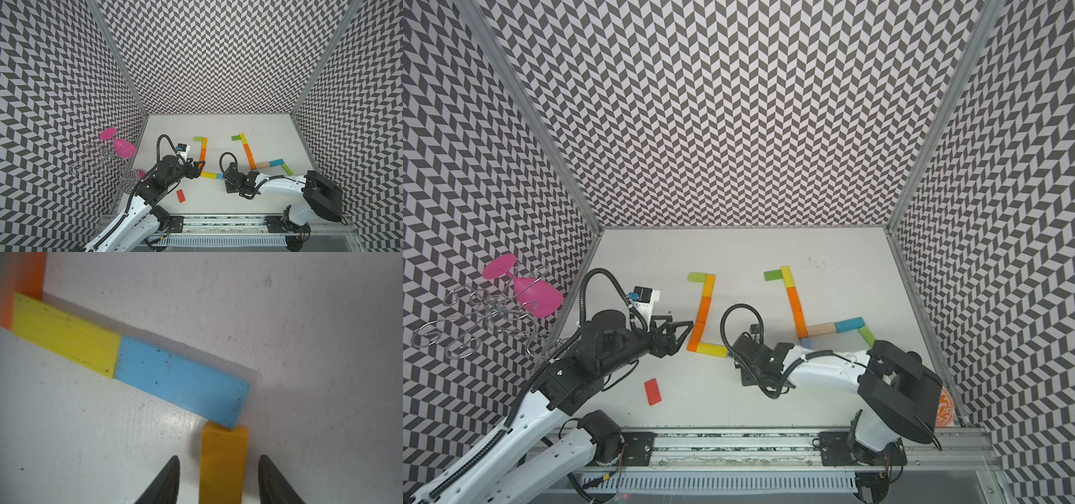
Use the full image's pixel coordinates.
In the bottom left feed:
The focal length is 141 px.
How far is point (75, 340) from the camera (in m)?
0.092
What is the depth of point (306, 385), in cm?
8.5
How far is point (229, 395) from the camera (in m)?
0.081
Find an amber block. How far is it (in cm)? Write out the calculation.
Pixel: (223, 459)
Endpoints: (200, 462), (245, 464)
Apparent size = √((245 - 200)² + (464 - 462)²) = 45 px
Physical size ≈ 2.7 cm
Distance = focal length · physical size / apparent size = 141 · 2.7 / 45 = 8.5 cm
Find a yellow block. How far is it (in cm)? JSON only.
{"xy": [65, 335], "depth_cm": 9.2}
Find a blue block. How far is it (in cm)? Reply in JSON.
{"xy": [180, 383], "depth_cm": 8.5}
